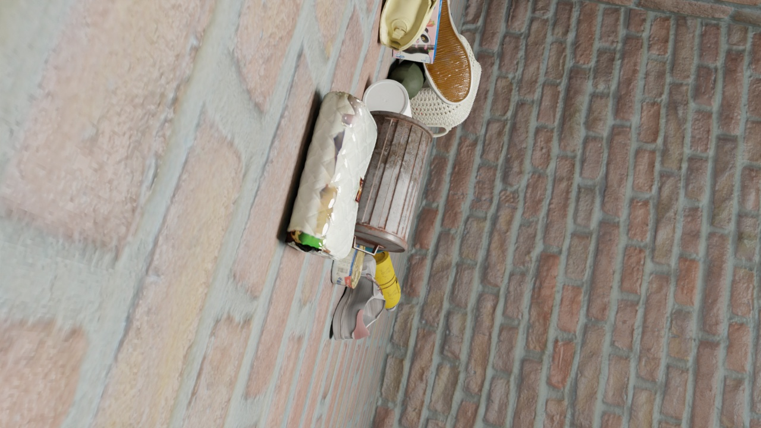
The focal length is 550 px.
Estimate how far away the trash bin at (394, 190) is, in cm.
86.7
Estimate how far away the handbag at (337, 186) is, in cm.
68.4
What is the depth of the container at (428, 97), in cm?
137.4
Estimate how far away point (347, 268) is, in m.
0.985
